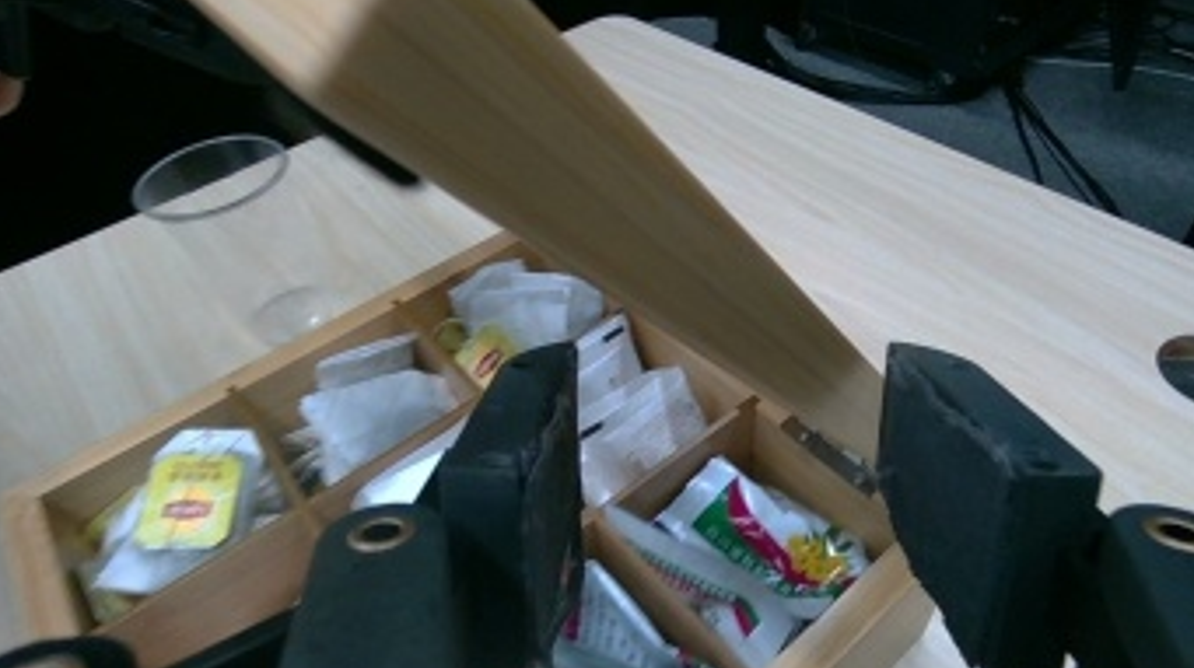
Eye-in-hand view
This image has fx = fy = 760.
[INFO] sensor-to-box distance: 248 mm
[INFO] estimated width of the yellow-tagged tea bag at (187,515): 28 mm
